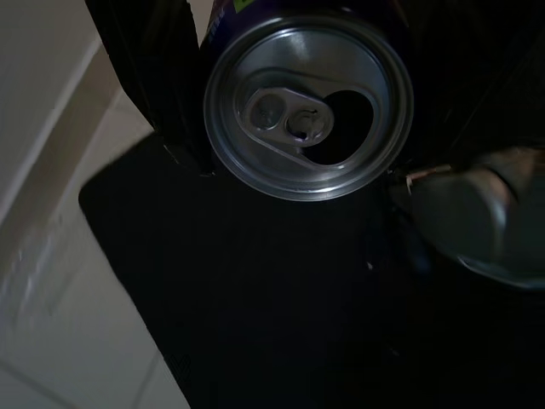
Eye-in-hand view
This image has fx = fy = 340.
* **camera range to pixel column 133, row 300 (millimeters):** 613
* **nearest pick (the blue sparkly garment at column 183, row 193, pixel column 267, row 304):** Not in the image.
